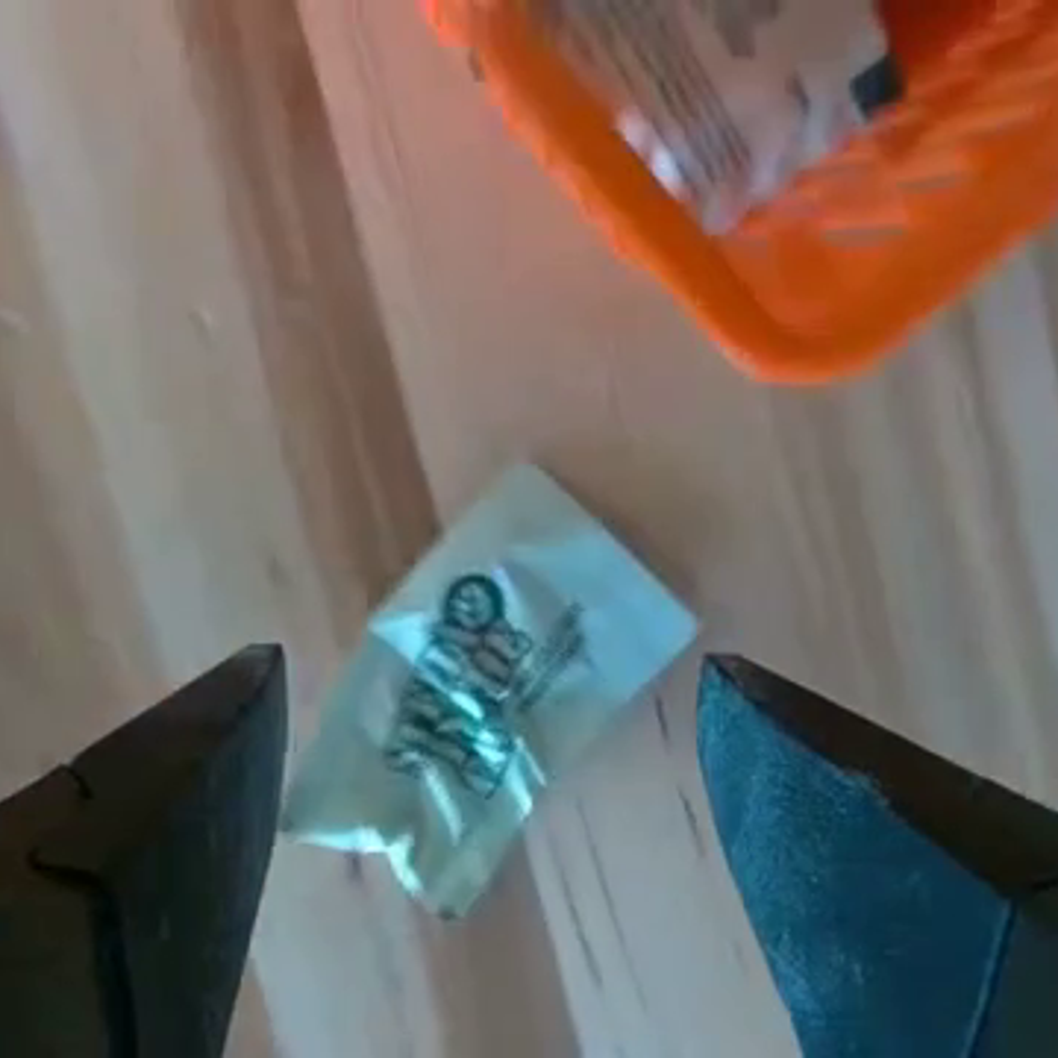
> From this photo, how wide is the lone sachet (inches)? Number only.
1.4
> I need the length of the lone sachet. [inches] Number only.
2.3
